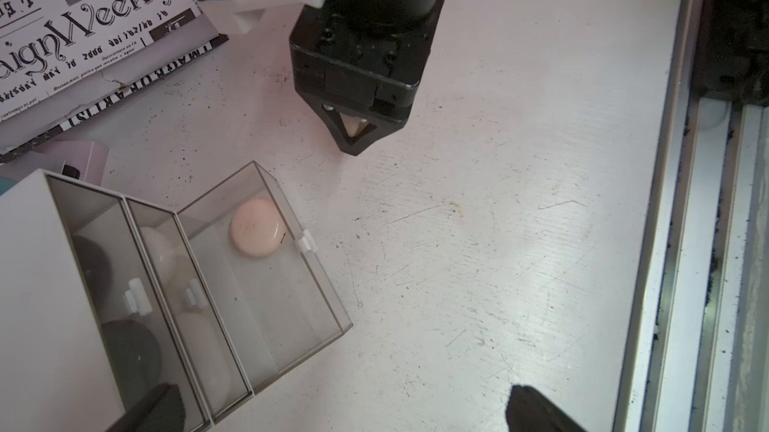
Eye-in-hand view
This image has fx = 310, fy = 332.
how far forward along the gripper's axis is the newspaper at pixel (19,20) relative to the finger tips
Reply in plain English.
0.268 metres forward.
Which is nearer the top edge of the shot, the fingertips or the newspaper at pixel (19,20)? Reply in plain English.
The newspaper at pixel (19,20) is closer to the top edge than the fingertips.
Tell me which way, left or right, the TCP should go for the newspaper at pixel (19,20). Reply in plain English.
Should be left.
